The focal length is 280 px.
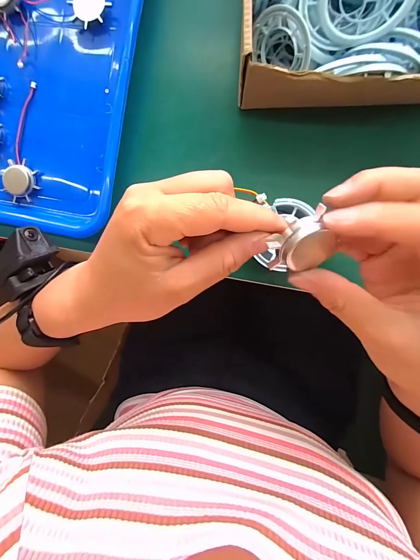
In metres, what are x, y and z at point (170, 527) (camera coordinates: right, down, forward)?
(-0.025, 0.137, 0.168)

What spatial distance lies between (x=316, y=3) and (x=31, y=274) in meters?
0.288

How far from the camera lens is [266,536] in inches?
6.94

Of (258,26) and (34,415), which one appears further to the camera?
(34,415)

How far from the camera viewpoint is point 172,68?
0.898 feet

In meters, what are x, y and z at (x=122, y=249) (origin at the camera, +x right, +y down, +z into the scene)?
(-0.047, -0.017, 0.140)

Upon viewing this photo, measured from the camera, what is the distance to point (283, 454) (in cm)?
23.7

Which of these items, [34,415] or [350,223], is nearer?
[350,223]

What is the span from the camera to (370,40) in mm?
192

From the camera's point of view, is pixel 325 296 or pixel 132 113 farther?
pixel 132 113

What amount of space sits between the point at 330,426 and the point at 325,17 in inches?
18.50

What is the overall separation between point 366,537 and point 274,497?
0.057m

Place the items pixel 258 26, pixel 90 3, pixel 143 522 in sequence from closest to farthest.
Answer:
pixel 143 522 → pixel 258 26 → pixel 90 3

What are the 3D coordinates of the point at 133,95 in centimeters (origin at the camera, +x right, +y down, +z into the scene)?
(-8.0, -18.9, 26.0)

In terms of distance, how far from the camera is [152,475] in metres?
0.196

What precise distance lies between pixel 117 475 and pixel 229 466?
78 mm

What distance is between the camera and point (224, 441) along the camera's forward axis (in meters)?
0.232

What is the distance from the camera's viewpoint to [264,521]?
183 millimetres

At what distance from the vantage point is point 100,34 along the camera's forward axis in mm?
257

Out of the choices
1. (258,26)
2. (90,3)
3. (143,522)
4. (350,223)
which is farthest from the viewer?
(90,3)

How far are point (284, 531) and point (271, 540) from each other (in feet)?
0.043

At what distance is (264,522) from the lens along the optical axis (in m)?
0.183

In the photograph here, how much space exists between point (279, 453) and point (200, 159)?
10.21 inches
